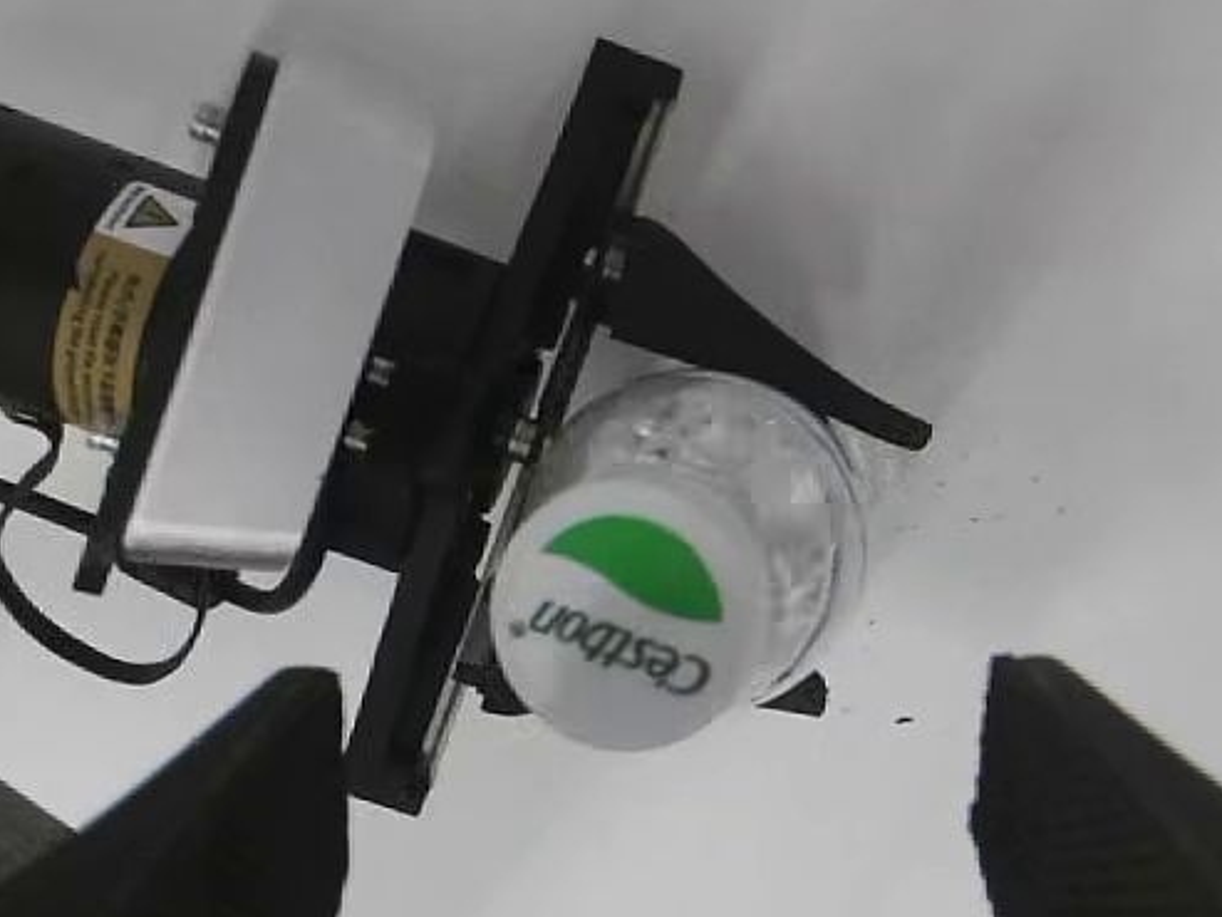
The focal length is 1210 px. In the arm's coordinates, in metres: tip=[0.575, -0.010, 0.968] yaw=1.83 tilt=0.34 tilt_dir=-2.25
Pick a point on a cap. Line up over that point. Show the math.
Cap: at (613, 620)
Where the gripper would land: (690, 705)
Gap right in the image ~ -0.009 m
Gap up in the image ~ 0.010 m
Image right, in the arm's axes = (cos(yaw), sin(yaw)) = (cos(1.83), sin(1.83)) = (-0.256, 0.967)
Image up, in the arm's axes = (-sin(yaw), cos(yaw)) = (-0.967, -0.256)
Move = gap right * image right + gap up * image up = -0.009 * (-0.256, 0.967) + 0.010 * (-0.967, -0.256) = (-0.007, -0.011) m
Goal = tip + move = (0.575, -0.010) + (-0.007, -0.011) = (0.568, -0.021) m
Distance to move = sqrt((-0.007)**2 + (-0.011)**2) = 0.013 m
Already lined up (within 0.02 m)? 0.013 < 0.02, so yes
